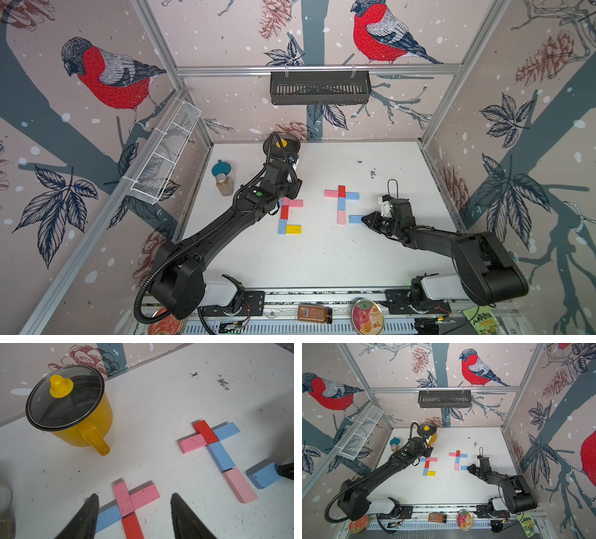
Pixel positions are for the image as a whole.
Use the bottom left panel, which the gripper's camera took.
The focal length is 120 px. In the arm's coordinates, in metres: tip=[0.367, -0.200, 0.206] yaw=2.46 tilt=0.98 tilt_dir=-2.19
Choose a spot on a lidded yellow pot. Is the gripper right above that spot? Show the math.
Lidded yellow pot: pixel (78, 423)
Going straight down, the gripper lands at: (141, 500)
Offset right in the image ~ -0.108 m
Offset up in the image ~ 0.117 m
Image right, in the arm's axes = (cos(yaw), sin(yaw)) = (cos(2.46), sin(2.46)) = (-0.777, 0.630)
Image up, in the arm's axes = (-sin(yaw), cos(yaw)) = (-0.630, -0.777)
Move = offset right * image right + offset up * image up = -0.108 * (-0.777, 0.630) + 0.117 * (-0.630, -0.777) = (0.010, -0.159) m
Target = tip + move = (0.367, -0.200) + (0.010, -0.159) = (0.377, -0.359) m
Length of the move = sqrt(0.010**2 + (-0.159)**2) = 0.159 m
Lined up (within 0.02 m)? 0.159 >= 0.02, so no
